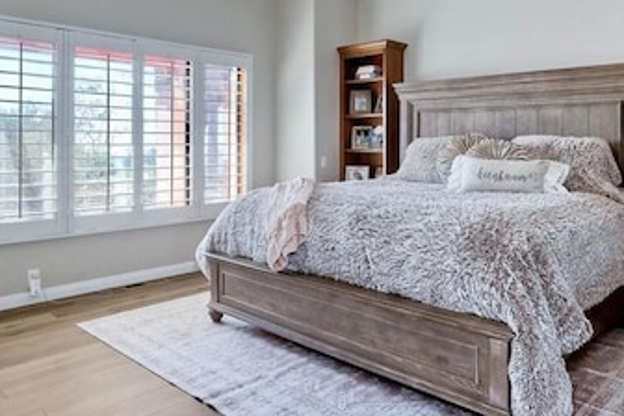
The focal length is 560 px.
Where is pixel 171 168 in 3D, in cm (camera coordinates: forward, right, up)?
(495, -125, 37)

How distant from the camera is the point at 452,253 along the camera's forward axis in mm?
2504

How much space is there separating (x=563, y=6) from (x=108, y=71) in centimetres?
372

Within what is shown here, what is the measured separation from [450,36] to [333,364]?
3.33 meters

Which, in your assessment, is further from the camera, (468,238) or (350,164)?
(350,164)

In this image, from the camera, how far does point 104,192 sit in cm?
453

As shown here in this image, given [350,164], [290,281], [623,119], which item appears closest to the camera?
[290,281]

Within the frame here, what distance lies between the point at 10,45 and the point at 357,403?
3.40m

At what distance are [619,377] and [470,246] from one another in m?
1.23

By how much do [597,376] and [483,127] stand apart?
2.35 m

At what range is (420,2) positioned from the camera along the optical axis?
5.26 meters

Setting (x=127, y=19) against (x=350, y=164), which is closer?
(x=127, y=19)

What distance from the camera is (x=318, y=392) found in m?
2.84

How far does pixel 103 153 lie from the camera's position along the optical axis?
445 centimetres

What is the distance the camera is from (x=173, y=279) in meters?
5.04

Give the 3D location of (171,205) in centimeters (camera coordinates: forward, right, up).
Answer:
(502, -126, 4)

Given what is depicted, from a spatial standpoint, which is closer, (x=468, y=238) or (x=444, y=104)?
(x=468, y=238)

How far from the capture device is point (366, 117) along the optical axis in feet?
18.4

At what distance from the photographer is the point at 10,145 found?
13.0 ft

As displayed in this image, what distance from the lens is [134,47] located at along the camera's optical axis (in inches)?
180

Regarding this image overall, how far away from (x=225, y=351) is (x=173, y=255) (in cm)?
201

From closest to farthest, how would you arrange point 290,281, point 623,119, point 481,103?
1. point 290,281
2. point 623,119
3. point 481,103

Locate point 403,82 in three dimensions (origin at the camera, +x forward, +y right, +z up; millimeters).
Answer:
(5405, 907, 1251)
